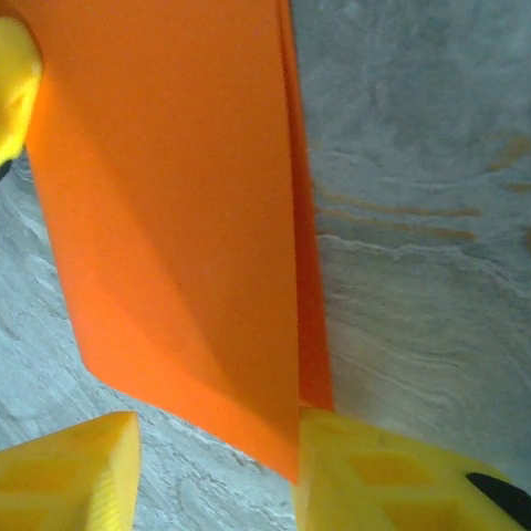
The end effector reaches the orange sheet near (167, 144) with its fingertips after moving 1.0 centimeters left, 5.6 centimeters up and 2.7 centimeters forward.
